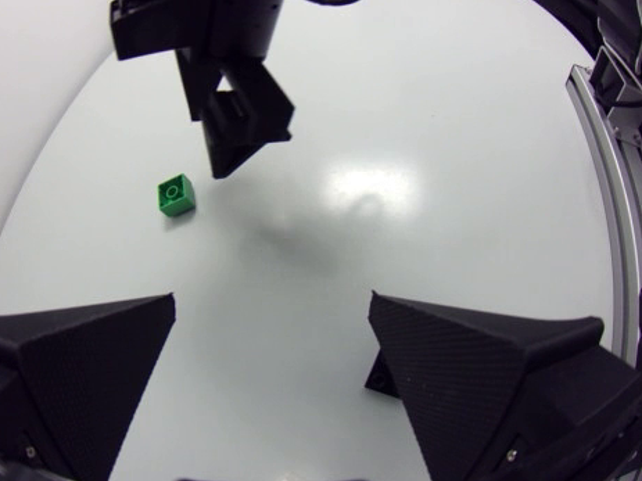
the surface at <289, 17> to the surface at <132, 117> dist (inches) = 11.5
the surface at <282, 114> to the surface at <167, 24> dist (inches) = 3.2
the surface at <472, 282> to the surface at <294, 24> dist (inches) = 16.7
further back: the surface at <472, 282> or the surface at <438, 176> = surface at <438, 176>
